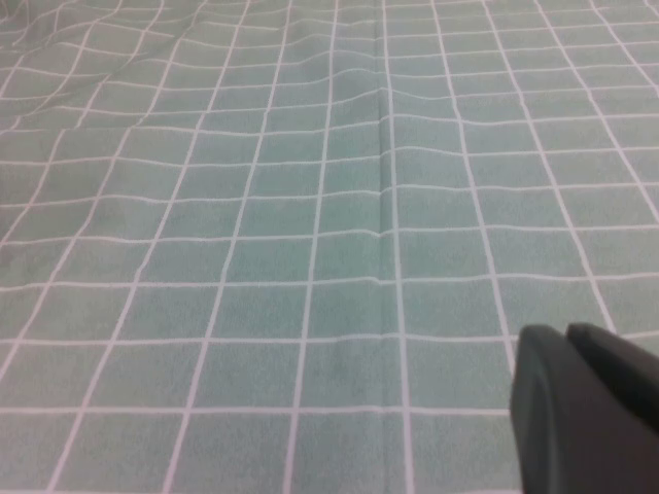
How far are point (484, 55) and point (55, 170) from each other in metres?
0.343

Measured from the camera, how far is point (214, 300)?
0.324 metres

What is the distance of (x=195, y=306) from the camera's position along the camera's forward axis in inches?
12.68

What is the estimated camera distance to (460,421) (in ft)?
0.845

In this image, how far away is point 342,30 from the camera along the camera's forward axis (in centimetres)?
57.1

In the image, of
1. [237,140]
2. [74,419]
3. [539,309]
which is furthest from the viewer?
[237,140]

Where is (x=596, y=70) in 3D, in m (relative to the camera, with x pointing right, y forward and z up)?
(0.210, 0.478, 0.140)

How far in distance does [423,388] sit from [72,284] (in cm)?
19.8

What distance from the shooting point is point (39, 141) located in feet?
1.504

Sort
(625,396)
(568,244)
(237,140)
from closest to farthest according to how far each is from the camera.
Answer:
(625,396), (568,244), (237,140)

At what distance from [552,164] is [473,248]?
97mm

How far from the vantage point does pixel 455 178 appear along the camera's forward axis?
385 mm

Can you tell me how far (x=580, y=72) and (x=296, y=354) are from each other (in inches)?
13.25

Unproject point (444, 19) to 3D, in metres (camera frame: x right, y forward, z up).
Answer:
(0.113, 0.577, 0.217)

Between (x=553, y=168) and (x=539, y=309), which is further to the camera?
(x=553, y=168)

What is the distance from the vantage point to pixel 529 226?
34.6cm

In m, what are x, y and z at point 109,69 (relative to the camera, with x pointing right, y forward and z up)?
(-0.186, 0.552, 0.163)

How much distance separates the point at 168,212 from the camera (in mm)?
385

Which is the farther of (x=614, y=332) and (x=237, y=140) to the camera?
(x=237, y=140)

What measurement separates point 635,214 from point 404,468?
0.670 ft

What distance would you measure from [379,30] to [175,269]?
1.099 ft

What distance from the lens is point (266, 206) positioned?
1.253 ft

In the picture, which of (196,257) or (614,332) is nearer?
(614,332)
